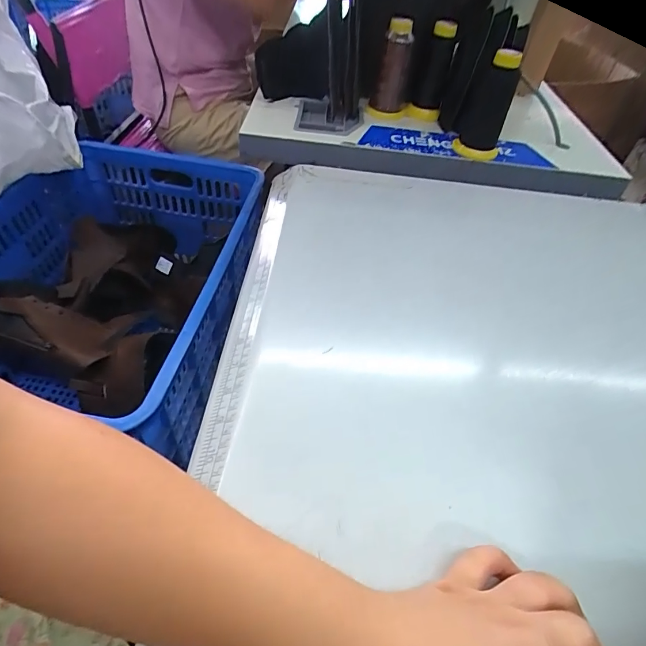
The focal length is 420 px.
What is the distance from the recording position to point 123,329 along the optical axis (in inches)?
29.63

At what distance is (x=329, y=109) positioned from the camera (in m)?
0.647

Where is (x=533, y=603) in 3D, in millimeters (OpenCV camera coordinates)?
(109, 145, 217)

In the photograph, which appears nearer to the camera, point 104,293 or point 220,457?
point 220,457

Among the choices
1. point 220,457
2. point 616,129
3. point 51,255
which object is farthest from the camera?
point 616,129

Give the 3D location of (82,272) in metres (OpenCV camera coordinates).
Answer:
(-0.470, -0.098, 0.810)

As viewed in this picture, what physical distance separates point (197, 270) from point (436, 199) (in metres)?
0.462

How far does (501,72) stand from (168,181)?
618 mm

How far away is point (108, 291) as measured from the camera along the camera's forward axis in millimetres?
809

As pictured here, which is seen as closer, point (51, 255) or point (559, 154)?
point (559, 154)

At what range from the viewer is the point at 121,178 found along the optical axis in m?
0.849

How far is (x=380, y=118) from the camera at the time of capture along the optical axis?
0.625m

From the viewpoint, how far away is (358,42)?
21.90 inches

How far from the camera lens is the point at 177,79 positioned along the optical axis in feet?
2.941

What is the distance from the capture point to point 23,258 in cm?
72.5

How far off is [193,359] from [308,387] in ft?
2.697

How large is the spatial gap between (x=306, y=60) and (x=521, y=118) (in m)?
0.406

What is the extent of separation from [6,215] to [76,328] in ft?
0.693

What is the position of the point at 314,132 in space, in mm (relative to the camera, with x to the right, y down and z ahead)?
(-13, -266, 582)

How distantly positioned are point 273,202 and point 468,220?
1.093ft

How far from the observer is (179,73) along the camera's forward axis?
870 millimetres

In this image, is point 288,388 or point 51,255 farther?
point 288,388

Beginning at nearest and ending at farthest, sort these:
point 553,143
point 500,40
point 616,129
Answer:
1. point 500,40
2. point 553,143
3. point 616,129
